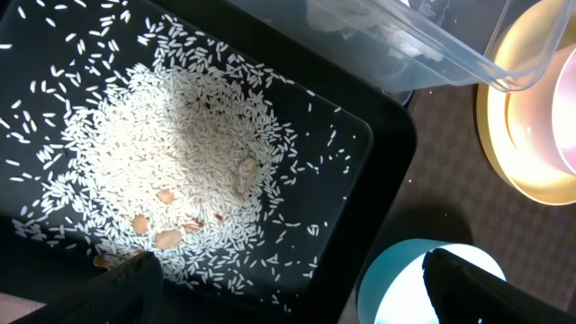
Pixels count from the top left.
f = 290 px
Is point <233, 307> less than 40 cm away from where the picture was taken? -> yes
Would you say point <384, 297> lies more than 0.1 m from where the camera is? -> yes
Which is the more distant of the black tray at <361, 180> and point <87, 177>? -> the black tray at <361, 180>
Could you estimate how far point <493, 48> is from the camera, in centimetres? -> approx. 16.4 cm
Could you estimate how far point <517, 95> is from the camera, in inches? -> approx. 9.9 in
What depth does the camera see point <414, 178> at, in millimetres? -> approx. 247 mm
